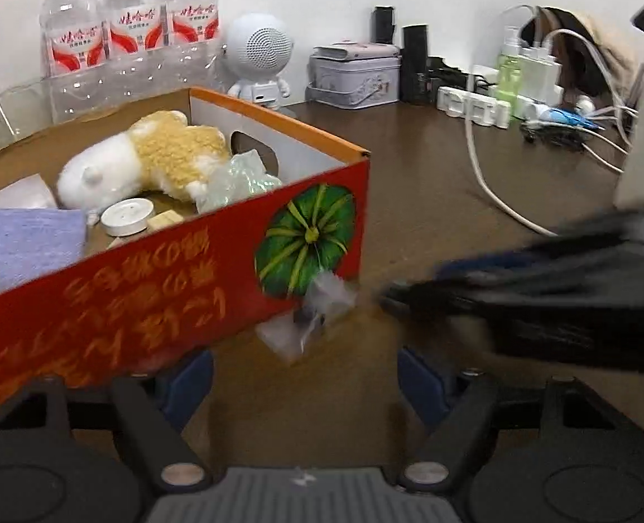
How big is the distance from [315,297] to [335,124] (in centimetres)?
30.6

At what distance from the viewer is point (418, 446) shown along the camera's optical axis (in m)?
0.144

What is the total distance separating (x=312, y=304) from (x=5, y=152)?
0.267 m

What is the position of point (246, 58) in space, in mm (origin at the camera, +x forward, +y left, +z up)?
(399, 78, 214)

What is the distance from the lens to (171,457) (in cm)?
6.3

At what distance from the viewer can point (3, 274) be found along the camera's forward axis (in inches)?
6.96

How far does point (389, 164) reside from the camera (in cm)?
35.5

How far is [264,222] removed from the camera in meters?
0.167

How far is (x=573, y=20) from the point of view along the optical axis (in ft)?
2.165

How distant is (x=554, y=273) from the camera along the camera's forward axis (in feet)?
0.362

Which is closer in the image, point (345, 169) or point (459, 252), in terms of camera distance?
point (345, 169)

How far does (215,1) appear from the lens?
1.174ft

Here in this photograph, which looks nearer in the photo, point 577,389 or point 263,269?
point 577,389

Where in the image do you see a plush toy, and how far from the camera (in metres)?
(145, 160), 0.277 metres

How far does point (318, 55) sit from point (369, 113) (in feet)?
0.352

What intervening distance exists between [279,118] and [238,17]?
0.924 ft

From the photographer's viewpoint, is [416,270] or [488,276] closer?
[488,276]

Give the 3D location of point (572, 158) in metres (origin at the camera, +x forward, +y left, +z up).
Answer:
(0.393, -0.279, 0.112)
